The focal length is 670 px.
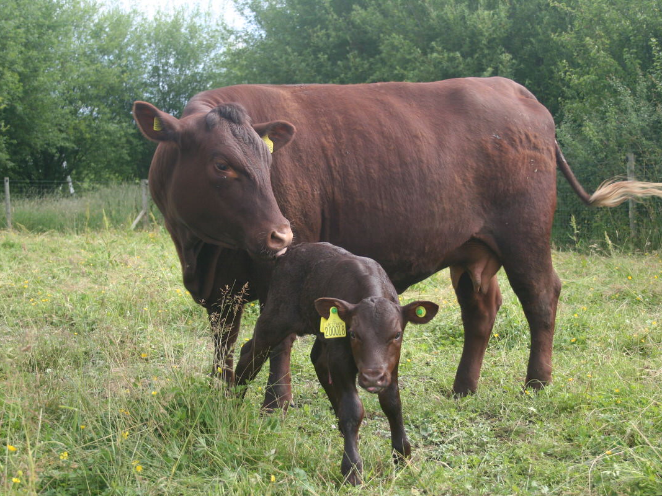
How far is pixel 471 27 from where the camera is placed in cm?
1897

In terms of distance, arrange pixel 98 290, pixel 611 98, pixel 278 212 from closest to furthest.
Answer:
pixel 278 212 < pixel 98 290 < pixel 611 98

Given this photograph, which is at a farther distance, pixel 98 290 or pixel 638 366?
pixel 98 290

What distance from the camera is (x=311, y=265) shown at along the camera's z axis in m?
3.86

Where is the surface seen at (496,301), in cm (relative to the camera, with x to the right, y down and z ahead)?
(135, 43, 547)

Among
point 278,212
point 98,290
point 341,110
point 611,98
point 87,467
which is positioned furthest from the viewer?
point 611,98

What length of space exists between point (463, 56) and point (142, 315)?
53.1 feet

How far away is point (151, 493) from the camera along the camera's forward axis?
2.86 m

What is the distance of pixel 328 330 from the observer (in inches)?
129

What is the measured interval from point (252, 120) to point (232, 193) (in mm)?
739

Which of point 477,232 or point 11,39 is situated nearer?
point 477,232

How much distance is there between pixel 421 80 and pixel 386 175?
15.5 metres

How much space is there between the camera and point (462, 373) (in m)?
4.97

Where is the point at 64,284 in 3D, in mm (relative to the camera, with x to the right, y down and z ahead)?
(-3077, 419, 7690)

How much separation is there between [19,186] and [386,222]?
2049 cm

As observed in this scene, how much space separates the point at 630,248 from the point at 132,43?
2936 centimetres

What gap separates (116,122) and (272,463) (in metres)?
31.1

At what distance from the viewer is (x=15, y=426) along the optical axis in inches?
130

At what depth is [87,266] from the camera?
9.06 metres

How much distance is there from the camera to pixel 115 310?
609 centimetres

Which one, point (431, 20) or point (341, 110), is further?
point (431, 20)

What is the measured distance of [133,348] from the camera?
4.57m

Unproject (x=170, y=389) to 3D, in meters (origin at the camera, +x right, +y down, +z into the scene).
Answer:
(-0.86, 0.77, 3.60)
